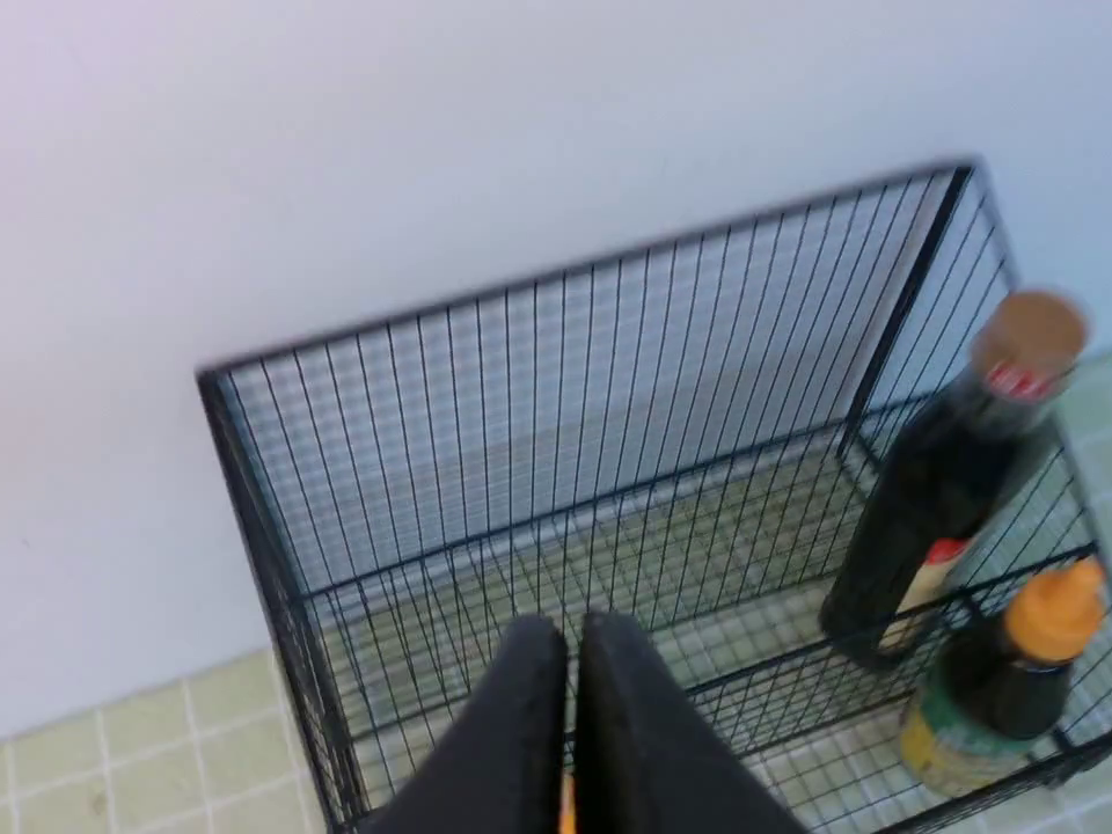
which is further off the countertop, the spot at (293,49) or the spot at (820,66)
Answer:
The one that's higher is the spot at (293,49).
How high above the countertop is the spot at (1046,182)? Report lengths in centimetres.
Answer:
Measured up from the countertop, the spot at (1046,182) is at 22.7cm.
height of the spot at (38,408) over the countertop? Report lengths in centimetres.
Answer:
Relative to the countertop, the height of the spot at (38,408) is 27.3cm.
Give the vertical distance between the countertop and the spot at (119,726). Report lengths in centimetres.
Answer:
Relative to the countertop, the height of the spot at (119,726) is 0.0cm.
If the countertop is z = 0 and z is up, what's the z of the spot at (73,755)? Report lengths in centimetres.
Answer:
Measured up from the countertop, the spot at (73,755) is at 0.0cm.
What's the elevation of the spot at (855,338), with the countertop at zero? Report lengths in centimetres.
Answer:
The spot at (855,338) is 14.3cm above the countertop.
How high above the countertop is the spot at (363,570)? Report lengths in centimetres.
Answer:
The spot at (363,570) is 7.6cm above the countertop.
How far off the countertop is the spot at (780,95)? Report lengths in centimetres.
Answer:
Measured up from the countertop, the spot at (780,95) is at 33.5cm.
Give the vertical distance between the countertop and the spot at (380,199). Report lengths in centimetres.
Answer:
Relative to the countertop, the height of the spot at (380,199) is 33.4cm.
